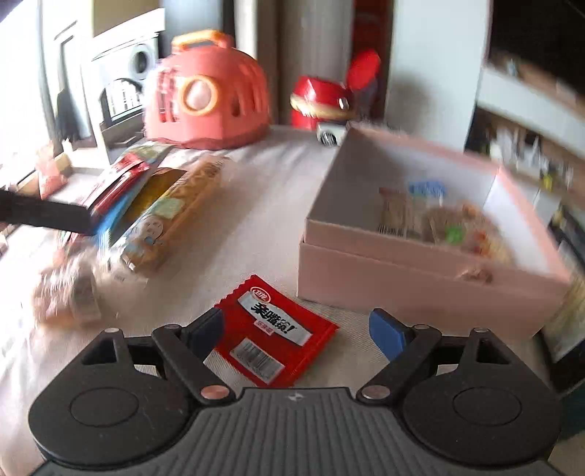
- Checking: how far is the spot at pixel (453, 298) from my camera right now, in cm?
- ~14.6 cm
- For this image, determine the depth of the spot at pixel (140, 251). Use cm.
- ~18.1 cm
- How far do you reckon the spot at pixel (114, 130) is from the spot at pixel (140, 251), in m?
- ~1.572 m
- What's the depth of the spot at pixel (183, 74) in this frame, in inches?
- ~11.6 in
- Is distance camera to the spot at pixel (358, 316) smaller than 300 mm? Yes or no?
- yes
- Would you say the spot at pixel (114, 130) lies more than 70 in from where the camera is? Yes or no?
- no
